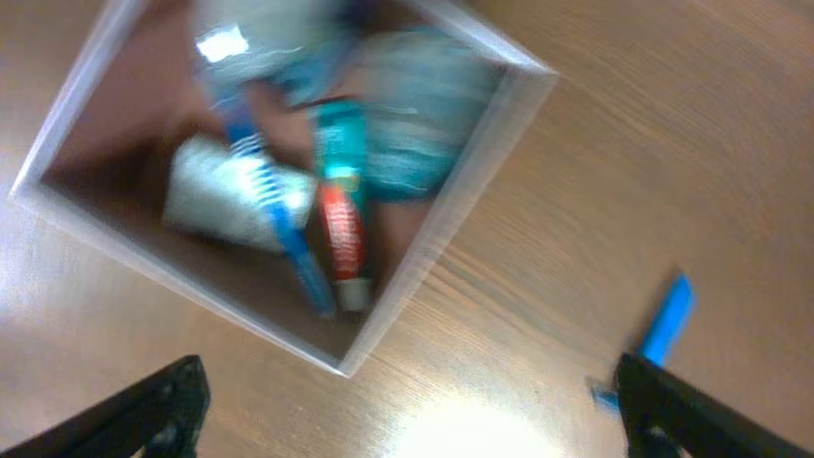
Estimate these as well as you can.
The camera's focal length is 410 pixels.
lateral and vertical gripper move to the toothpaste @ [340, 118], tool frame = left 0.046 meters, up 0.020 meters
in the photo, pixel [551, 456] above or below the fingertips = below
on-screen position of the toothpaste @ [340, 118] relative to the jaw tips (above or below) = above
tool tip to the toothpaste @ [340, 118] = 0.229 meters
